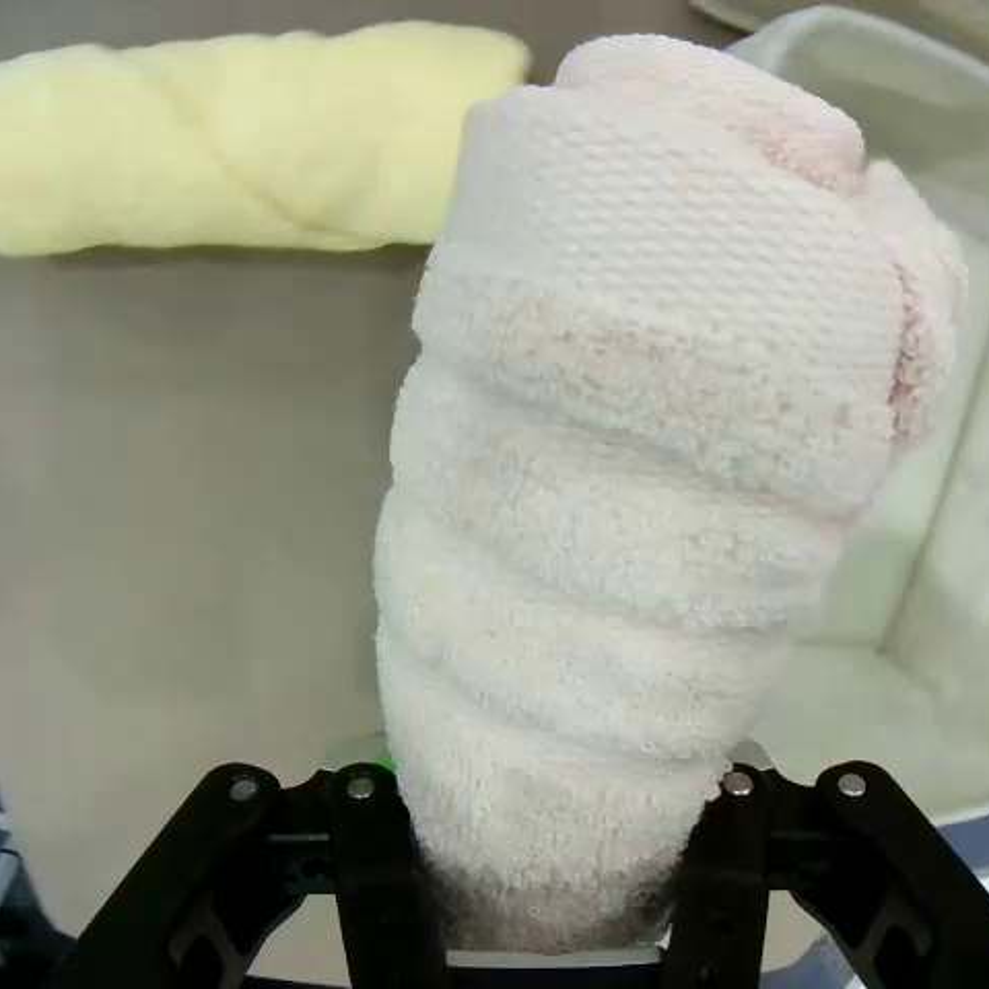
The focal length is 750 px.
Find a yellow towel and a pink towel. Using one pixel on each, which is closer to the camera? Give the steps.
Yellow towel: pixel (316, 143), depth ≈ 20.1 cm
Pink towel: pixel (687, 314), depth ≈ 7.3 cm
Depths: 7.3 < 20.1
Answer: pink towel
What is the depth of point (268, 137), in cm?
19.7
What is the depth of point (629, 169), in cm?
7.2
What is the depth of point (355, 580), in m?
0.33
